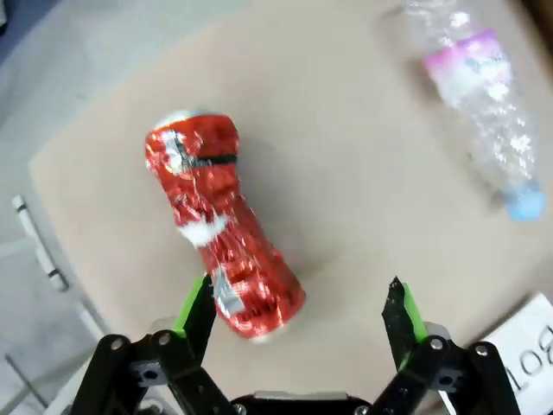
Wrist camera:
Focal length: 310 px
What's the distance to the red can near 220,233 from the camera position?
17 centimeters or so.
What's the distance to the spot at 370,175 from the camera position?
20 centimeters or so.
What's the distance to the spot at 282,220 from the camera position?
21 centimeters or so.
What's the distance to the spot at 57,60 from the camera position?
100 centimeters or so.
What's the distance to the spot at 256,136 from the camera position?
20 centimeters or so.
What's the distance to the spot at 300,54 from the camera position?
19 centimeters or so.
